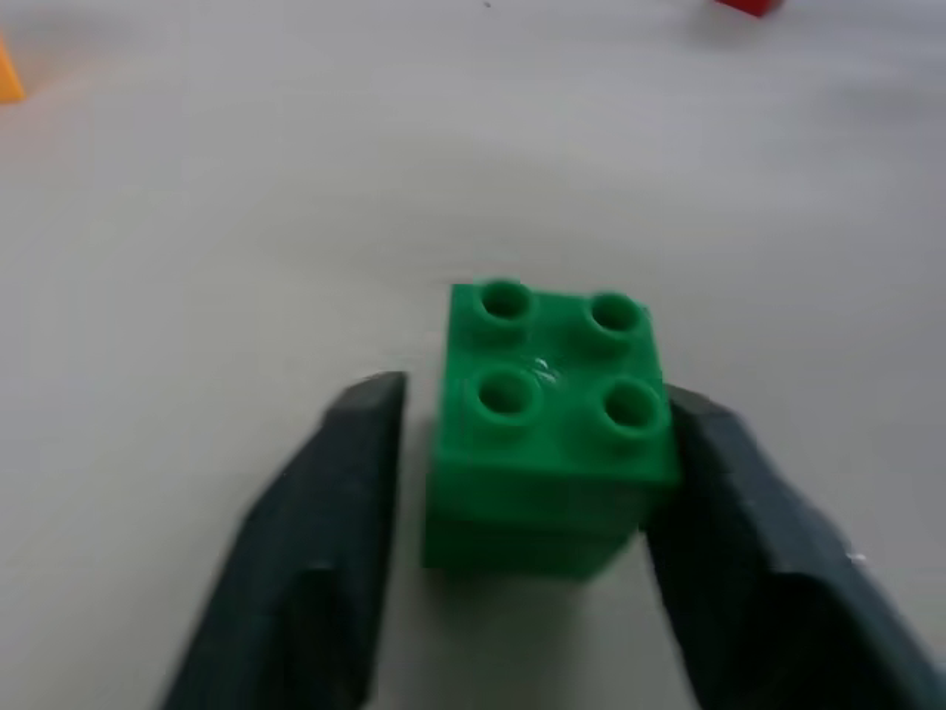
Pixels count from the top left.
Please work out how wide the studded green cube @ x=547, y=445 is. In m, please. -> Something like 0.032 meters.
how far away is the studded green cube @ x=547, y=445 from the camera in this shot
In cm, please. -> Approximately 7.6 centimeters.
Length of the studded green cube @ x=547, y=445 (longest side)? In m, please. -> I'd put the studded green cube @ x=547, y=445 at 0.045 meters.
